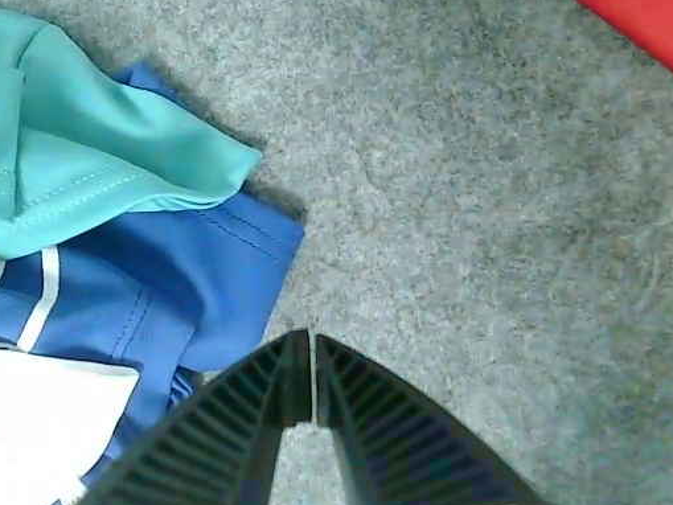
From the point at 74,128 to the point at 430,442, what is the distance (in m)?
0.179

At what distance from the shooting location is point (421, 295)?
0.803 ft

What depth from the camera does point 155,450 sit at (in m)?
0.094

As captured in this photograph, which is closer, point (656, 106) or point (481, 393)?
point (656, 106)

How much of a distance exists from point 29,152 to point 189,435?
14.2 centimetres

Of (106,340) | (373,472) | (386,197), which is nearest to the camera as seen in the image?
(373,472)

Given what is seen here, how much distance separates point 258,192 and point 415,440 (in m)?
0.163

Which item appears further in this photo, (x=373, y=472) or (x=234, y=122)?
(x=234, y=122)

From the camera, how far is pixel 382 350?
0.251 meters

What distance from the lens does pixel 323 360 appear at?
4.83 inches

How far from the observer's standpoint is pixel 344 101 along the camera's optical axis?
23.4 centimetres

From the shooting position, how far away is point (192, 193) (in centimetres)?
21.1

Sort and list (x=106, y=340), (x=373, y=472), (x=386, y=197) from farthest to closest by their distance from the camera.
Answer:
(x=386, y=197), (x=106, y=340), (x=373, y=472)

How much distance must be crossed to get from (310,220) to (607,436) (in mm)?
153

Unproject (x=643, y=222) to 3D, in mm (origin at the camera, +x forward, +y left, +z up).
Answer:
(230, -119, 12)

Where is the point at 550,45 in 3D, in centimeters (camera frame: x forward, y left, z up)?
(22.2, -8.0, 7.7)

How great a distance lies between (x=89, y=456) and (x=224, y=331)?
6.7cm

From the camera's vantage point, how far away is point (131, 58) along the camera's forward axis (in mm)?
239

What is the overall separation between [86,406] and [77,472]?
3.1cm

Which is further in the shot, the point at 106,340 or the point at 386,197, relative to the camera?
the point at 386,197

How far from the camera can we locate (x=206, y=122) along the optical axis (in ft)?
0.789

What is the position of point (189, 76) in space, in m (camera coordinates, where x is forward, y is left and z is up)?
(0.238, 0.058, 0.070)

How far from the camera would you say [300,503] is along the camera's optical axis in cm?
26.7
